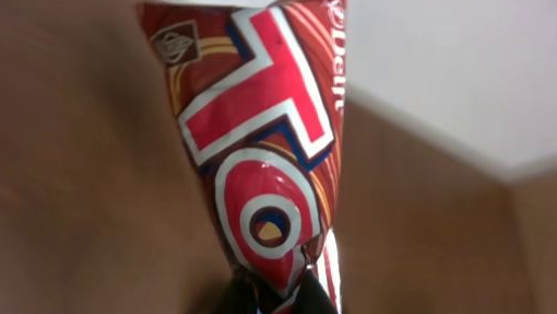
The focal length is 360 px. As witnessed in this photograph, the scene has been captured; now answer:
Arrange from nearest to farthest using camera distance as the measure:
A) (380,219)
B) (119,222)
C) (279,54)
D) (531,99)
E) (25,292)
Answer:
(279,54), (25,292), (119,222), (380,219), (531,99)

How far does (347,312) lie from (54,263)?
40.1cm

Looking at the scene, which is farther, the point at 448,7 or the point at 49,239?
the point at 448,7

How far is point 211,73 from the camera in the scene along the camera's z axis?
0.077 meters

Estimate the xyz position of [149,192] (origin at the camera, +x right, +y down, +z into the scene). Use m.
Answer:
(-0.158, 0.043, 0.428)

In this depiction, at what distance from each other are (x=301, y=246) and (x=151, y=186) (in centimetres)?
38.7

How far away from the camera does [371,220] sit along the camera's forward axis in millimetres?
631

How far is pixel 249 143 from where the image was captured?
7.7 centimetres

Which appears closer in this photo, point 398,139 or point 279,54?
point 279,54

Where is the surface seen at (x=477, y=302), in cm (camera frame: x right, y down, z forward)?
(40.3, 29.4, 72.8)

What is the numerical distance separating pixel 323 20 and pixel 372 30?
54.1cm

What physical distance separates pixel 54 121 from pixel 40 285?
17.5cm

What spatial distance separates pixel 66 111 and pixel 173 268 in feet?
0.729

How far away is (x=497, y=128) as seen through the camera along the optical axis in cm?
81.1

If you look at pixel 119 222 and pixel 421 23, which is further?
pixel 421 23

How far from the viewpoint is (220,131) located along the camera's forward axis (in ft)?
0.254

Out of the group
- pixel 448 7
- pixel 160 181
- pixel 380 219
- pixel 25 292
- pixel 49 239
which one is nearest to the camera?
pixel 25 292

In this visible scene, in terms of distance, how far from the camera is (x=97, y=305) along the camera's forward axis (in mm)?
360

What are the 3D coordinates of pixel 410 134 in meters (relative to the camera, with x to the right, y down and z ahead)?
(0.288, -0.051, 0.788)

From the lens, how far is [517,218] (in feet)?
3.107

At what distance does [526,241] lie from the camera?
92.2cm

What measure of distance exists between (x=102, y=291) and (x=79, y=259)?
1.62 inches

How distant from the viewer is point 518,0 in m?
0.512
